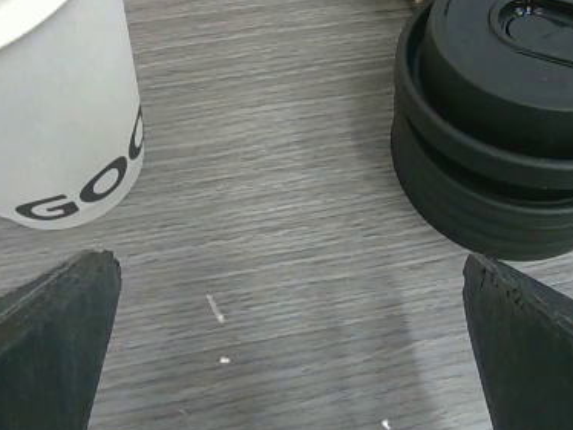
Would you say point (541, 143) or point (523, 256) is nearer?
point (541, 143)

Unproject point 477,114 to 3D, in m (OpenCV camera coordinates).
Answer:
(0.052, -0.028, 0.163)

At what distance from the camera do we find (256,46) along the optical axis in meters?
0.250

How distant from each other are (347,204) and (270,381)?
0.069 metres

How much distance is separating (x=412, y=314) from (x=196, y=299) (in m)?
0.073

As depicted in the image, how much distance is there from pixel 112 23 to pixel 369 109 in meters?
0.116

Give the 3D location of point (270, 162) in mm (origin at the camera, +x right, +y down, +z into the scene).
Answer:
(-6, -20, 227)

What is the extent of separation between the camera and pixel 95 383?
0.138 meters

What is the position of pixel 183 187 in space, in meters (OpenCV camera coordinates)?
(-0.038, -0.010, 0.223)

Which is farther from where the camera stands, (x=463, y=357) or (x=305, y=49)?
(x=305, y=49)

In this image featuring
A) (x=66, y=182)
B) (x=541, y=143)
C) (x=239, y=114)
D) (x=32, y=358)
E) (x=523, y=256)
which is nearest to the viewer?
(x=32, y=358)

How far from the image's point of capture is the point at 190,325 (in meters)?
0.202

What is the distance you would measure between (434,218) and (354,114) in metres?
0.055

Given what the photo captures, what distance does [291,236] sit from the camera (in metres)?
0.215

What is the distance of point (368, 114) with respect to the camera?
9.32 inches

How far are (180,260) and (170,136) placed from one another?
51 millimetres

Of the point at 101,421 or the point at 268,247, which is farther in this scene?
the point at 268,247

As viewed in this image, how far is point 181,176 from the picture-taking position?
225mm

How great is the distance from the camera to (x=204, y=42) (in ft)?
0.820

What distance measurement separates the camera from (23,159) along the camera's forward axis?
0.161 metres

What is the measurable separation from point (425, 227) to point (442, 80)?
0.213 feet

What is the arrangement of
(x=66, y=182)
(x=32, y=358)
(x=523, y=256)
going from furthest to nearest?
(x=523, y=256) > (x=66, y=182) > (x=32, y=358)

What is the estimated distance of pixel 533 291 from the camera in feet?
0.380
